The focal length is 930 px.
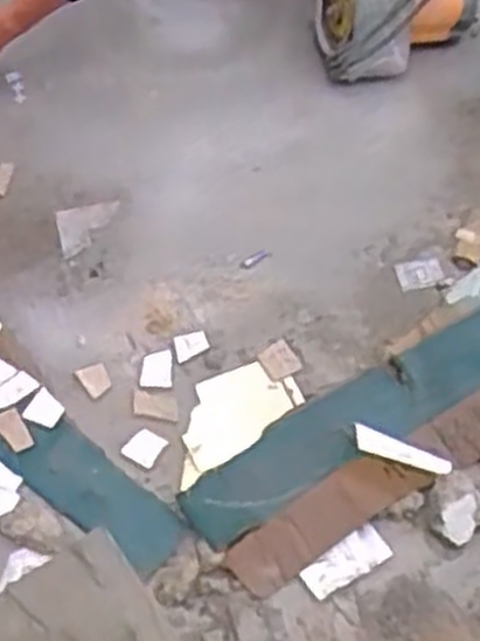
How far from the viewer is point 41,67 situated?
1.41 meters

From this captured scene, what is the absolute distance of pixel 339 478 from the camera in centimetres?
106.5

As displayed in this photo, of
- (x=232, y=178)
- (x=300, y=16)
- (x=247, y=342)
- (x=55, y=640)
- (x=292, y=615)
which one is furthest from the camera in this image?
(x=300, y=16)

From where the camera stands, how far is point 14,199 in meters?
1.28

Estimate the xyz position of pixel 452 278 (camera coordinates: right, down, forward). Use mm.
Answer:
(266, -53, 1216)

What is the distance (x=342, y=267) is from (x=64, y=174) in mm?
432

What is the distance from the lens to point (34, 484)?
1.05m

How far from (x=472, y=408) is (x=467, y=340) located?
0.10 m

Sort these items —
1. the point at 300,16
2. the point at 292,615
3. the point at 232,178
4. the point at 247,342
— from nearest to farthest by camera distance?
the point at 292,615 → the point at 247,342 → the point at 232,178 → the point at 300,16

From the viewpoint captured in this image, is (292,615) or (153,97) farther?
(153,97)

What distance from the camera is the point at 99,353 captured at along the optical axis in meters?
1.14

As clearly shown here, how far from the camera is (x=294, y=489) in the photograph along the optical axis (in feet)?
3.47

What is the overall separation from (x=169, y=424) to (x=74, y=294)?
217mm

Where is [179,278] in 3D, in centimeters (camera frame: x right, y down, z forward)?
(-7.9, -5.4, 120.4)

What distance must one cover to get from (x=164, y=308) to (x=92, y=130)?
0.35m

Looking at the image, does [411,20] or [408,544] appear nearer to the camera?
[408,544]

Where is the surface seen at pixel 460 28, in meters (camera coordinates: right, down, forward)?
(0.316, -0.422, 1.388)

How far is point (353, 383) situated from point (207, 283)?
224 mm

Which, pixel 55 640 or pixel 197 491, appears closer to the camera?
pixel 55 640

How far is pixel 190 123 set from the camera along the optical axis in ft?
4.44

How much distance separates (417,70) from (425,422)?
0.54 meters

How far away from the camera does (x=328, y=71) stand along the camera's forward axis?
53.74 inches

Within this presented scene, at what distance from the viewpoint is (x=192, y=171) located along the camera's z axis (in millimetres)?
1293
